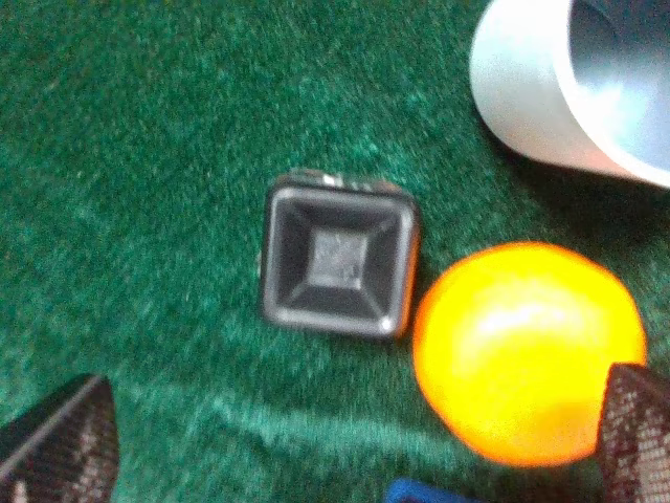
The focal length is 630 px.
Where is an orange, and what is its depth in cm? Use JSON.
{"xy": [521, 329], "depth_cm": 18.9}
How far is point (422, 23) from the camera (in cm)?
22.5
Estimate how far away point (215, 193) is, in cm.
23.7
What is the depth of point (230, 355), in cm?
25.0
